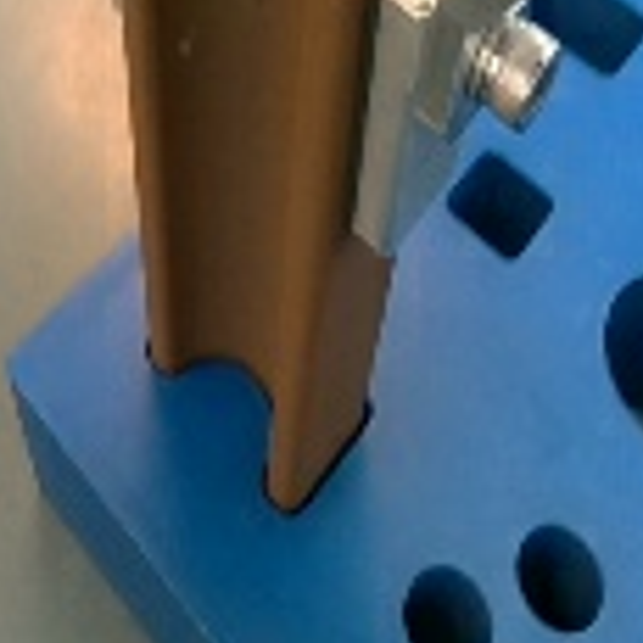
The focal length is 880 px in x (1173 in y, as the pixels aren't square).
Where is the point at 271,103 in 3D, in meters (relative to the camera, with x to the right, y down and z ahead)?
(-0.008, -0.027, 0.143)

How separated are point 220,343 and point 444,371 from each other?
5.3cm

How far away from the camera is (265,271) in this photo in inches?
6.87

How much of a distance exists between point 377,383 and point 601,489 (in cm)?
5.2

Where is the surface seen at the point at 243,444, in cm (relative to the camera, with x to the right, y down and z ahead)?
(-1.8, 2.1, 19.8)

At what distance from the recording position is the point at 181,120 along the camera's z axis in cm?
15.1

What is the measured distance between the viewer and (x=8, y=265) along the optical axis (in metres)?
0.283

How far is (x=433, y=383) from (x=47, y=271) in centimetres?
14.1

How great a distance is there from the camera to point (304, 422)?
0.165 metres

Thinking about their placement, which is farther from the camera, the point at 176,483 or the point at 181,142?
the point at 176,483

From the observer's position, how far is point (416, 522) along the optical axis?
193 millimetres

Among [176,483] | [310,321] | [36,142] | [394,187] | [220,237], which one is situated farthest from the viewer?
[36,142]

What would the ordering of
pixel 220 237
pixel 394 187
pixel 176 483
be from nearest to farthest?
pixel 394 187 → pixel 220 237 → pixel 176 483

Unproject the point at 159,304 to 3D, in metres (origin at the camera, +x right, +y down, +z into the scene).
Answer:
(-0.035, -0.003, 0.185)

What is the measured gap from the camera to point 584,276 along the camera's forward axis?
0.228m

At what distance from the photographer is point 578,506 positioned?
0.655 feet

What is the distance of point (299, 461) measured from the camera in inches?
6.89

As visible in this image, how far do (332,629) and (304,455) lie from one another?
0.029 metres

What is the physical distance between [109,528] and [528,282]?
112 mm

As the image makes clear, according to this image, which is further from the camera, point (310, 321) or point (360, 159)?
point (310, 321)

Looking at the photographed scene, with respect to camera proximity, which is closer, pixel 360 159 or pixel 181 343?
pixel 360 159

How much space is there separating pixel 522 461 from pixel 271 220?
0.077 metres

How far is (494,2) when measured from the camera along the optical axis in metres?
0.104
